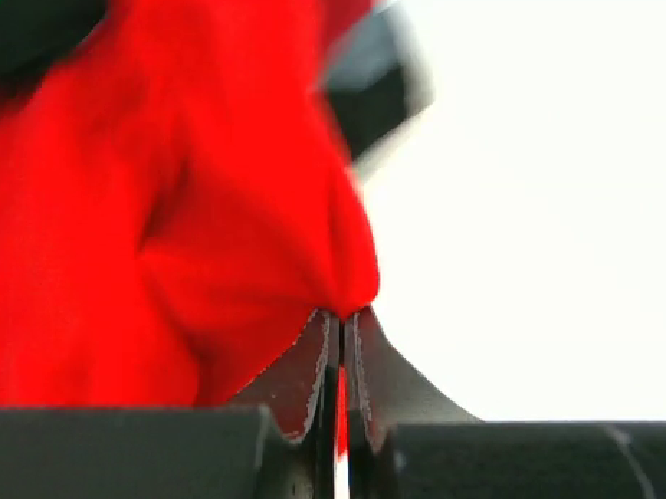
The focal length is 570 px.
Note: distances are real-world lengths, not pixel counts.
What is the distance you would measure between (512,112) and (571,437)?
2.438 feet

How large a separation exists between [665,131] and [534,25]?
0.649 ft

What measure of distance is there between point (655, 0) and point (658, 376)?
0.446 m

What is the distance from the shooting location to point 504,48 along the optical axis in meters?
0.667

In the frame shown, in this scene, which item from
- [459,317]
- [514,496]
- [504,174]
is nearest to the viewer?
[514,496]

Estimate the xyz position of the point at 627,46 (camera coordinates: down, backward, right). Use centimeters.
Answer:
(-21.8, -58.8, 31.7)

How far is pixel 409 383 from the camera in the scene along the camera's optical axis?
89mm

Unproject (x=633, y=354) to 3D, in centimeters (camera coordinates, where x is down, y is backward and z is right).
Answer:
(13.2, -69.3, 37.6)

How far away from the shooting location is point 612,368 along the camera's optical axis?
0.685m

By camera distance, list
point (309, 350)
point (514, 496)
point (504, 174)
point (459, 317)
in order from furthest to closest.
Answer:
point (504, 174) → point (459, 317) → point (309, 350) → point (514, 496)

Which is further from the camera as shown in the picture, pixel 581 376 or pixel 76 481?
pixel 581 376

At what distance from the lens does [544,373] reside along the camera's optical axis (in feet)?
2.221

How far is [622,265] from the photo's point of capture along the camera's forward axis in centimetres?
70.8

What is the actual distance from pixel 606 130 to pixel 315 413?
70.8 centimetres

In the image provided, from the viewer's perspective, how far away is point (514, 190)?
0.695 m

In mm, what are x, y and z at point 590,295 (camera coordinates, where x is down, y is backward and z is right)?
(58, -696, 322)

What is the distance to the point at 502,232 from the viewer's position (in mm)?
685

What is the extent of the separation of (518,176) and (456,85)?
0.452 ft

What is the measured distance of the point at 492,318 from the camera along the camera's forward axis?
2.183 ft

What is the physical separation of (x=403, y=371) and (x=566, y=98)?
2.208ft

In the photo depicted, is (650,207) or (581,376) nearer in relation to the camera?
(581,376)

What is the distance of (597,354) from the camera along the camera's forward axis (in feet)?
2.260

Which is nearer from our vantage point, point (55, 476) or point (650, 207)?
point (55, 476)
